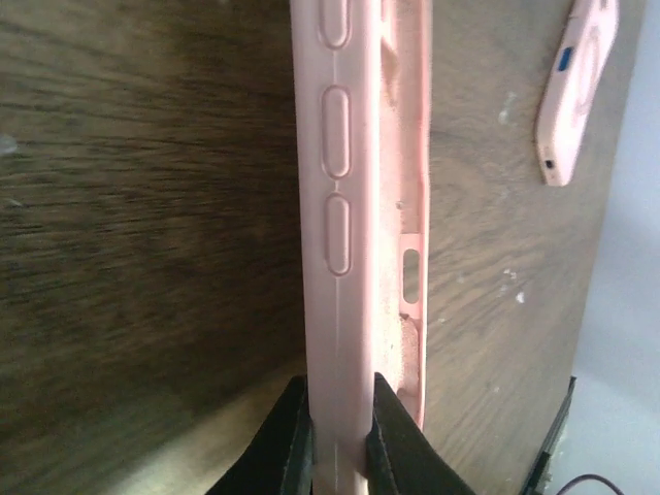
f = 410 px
(1) how far from the pink cased phone at (590, 33) are the gripper tips right now
Tell me briefly.
Solution: 295 mm, roughly.
